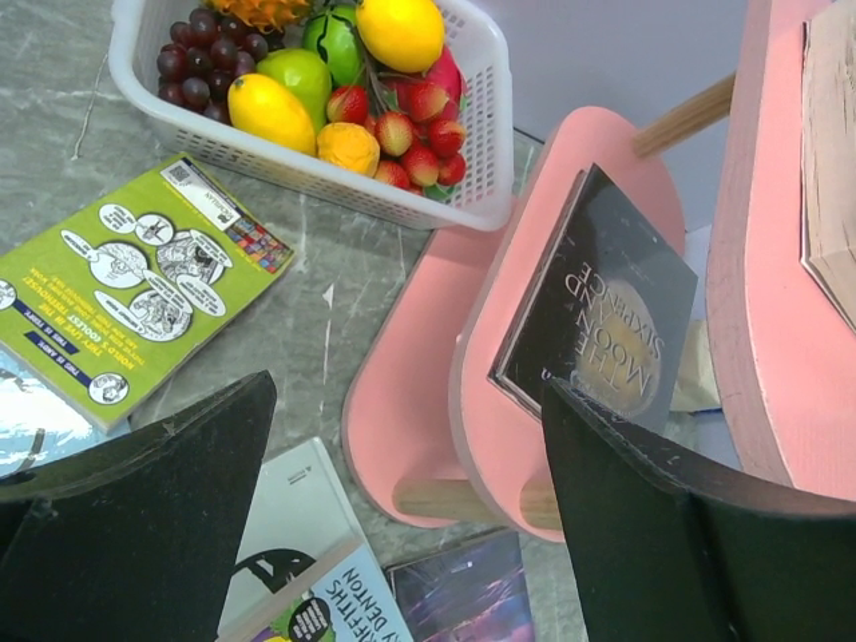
- To slide the lime-green book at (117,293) to the nearest side edge of the photo, which way should it move, left or right?
- Left
- Would turning the camera to the right make the lime-green book drift toward the edge of the frame?
- Yes
